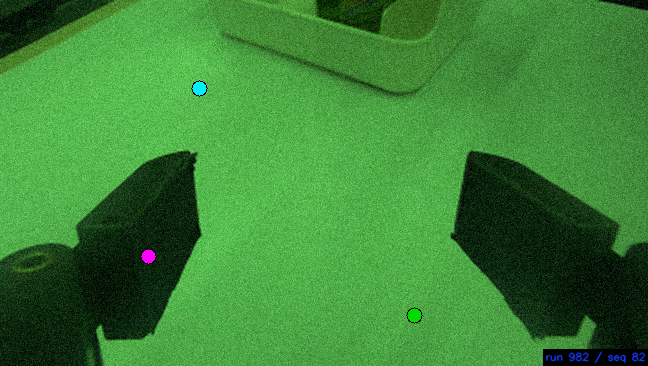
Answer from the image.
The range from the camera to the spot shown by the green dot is nineteen centimetres.
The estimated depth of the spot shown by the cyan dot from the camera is thirty-two centimetres.
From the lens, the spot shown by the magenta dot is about eight centimetres away.
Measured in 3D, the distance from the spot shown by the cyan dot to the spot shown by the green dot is twenty-five centimetres.
